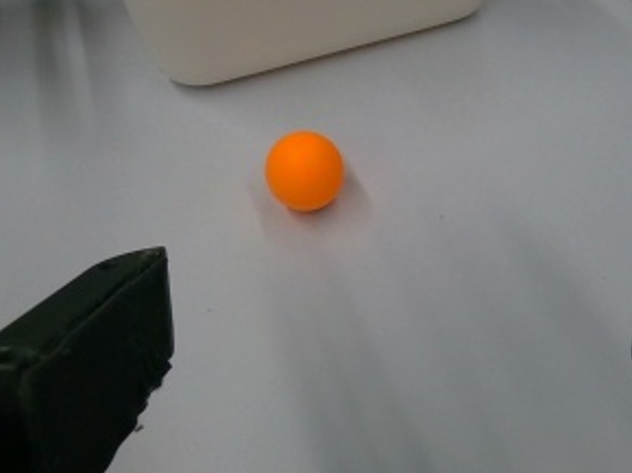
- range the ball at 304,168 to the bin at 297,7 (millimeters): 115
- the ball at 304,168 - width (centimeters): 3.9
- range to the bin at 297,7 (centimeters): 27.8
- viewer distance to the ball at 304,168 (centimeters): 22.4
